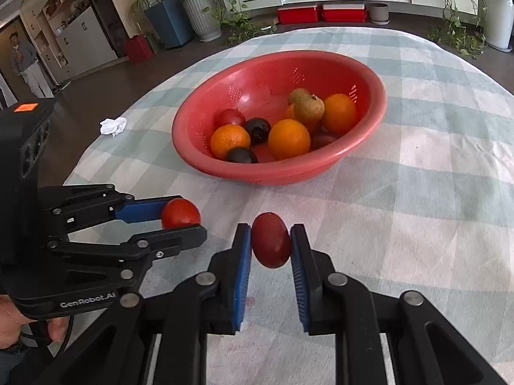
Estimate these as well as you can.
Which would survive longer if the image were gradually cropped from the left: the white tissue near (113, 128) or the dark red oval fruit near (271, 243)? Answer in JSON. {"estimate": "the dark red oval fruit"}
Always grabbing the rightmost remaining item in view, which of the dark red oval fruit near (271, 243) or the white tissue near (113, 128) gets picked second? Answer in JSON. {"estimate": "the white tissue"}
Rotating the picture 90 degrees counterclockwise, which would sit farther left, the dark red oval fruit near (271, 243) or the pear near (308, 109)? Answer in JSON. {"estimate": "the pear"}
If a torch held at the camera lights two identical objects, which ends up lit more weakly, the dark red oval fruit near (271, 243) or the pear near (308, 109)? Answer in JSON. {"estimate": "the pear"}
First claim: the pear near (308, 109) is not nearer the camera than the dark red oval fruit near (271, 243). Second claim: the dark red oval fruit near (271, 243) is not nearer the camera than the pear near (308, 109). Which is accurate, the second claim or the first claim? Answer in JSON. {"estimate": "the first claim"}
